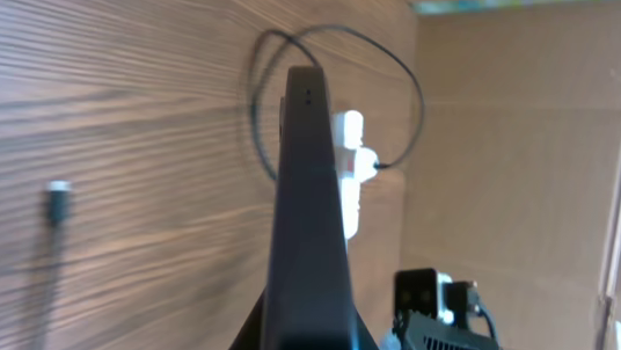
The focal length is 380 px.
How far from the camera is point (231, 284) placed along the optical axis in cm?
43.1

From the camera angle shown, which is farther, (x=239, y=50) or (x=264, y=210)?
(x=264, y=210)

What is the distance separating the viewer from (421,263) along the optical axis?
96.0 cm

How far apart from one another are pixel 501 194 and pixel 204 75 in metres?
0.735

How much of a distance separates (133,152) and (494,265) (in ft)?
2.718

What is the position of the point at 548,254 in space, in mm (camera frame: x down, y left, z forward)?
(171, -513, 808)

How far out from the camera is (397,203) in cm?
91.9

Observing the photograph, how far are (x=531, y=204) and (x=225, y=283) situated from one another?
0.702 metres

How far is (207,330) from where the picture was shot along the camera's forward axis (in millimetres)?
407

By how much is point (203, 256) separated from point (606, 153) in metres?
0.799

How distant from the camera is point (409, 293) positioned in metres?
0.311

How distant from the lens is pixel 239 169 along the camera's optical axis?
16.56 inches

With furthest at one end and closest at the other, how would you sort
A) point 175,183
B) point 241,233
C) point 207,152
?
point 241,233
point 207,152
point 175,183

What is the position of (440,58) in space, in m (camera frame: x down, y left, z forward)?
(-0.280, -0.314, 0.898)

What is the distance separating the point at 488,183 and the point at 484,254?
0.542 feet

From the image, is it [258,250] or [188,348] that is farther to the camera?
[258,250]

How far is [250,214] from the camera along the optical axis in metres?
0.446

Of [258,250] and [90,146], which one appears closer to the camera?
[90,146]

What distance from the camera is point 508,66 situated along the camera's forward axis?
0.825m

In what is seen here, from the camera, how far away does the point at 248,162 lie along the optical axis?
0.433 metres

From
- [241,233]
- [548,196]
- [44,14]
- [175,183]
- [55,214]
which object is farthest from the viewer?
[548,196]

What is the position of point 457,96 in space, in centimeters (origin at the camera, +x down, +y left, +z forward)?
(-18.5, -34.7, 88.4)

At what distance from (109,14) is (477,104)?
31.25 inches
